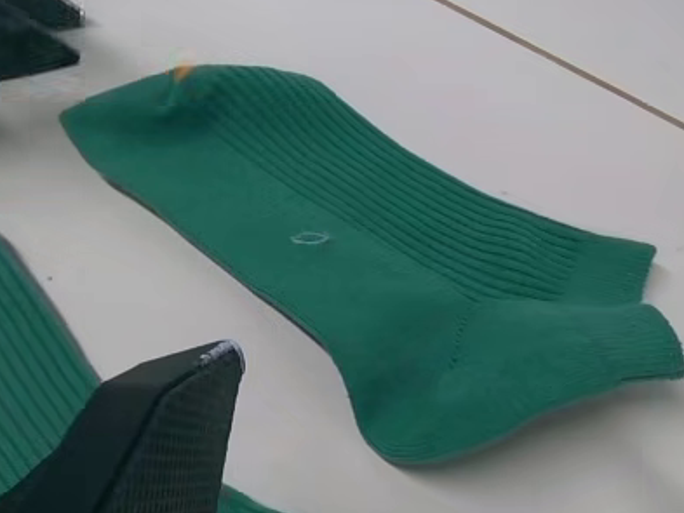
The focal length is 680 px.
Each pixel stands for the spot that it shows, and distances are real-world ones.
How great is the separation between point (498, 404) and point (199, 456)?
0.280 feet

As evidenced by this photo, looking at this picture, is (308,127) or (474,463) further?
(308,127)

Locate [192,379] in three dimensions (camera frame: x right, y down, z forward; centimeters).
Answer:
(-1.8, 1.5, 8.4)

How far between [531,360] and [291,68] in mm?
157

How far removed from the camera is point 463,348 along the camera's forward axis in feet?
0.549

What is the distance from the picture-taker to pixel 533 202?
0.674ft

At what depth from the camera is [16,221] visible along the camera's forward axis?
22.5 cm

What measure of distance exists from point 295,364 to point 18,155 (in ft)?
0.439

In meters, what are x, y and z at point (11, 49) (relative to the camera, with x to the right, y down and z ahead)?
(-0.107, -0.067, 0.238)

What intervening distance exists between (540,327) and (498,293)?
19 millimetres

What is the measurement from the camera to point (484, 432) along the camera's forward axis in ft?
0.485

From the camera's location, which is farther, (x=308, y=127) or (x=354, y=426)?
(x=308, y=127)

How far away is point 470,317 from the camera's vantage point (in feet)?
0.571

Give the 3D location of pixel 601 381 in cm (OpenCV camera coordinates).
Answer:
(5.8, 2.8, 14.7)

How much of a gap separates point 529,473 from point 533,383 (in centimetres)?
2.0

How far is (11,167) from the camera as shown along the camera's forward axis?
0.241m

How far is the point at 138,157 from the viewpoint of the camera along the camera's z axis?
23.2 cm

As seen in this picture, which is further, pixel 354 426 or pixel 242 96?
pixel 242 96

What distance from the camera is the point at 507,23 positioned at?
0.275 meters

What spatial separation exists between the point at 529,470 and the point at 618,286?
0.060 m

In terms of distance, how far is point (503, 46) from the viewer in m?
0.264
